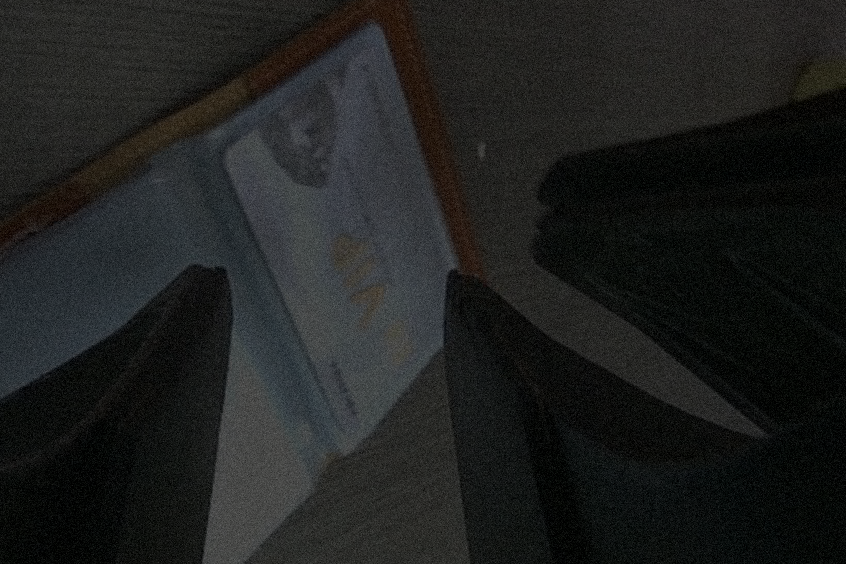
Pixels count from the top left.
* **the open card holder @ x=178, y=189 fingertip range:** 0.041 meters.
